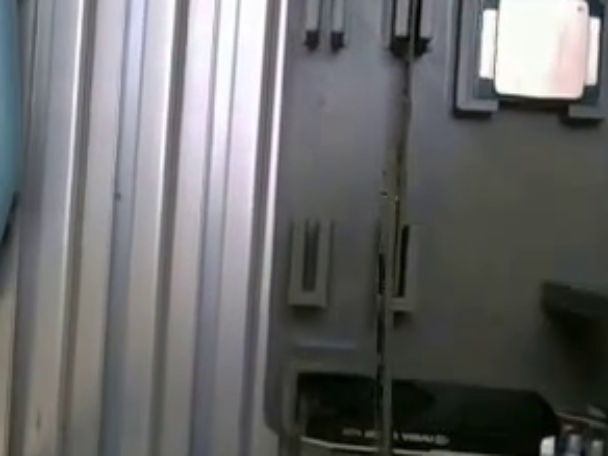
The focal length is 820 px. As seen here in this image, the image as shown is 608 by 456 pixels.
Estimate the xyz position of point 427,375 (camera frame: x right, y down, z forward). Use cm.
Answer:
(5.3, 6.3, 34.6)

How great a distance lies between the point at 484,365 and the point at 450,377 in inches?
0.60

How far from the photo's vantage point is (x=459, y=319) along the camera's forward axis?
0.347 m

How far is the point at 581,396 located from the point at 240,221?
0.542 ft

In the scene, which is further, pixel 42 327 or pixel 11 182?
pixel 42 327

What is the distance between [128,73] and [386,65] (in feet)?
0.370

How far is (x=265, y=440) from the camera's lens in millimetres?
358

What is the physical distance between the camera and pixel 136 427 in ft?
1.177

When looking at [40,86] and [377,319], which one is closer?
[377,319]

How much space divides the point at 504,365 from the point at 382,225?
3.14 inches

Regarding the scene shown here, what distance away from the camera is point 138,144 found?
0.361 m

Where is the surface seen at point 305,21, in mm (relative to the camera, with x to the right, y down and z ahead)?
(1, -88, 354)

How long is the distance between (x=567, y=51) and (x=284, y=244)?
14.3cm

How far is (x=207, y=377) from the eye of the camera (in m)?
0.359

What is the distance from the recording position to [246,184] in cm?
36.1

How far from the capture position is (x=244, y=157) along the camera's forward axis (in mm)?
361

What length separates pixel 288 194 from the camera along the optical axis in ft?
1.158

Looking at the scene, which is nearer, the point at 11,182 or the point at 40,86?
the point at 11,182

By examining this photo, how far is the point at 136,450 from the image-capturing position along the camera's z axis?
358 millimetres

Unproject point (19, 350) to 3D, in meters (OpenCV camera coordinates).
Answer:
(-0.125, 0.054, 0.359)

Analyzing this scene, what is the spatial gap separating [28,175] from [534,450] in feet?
0.781
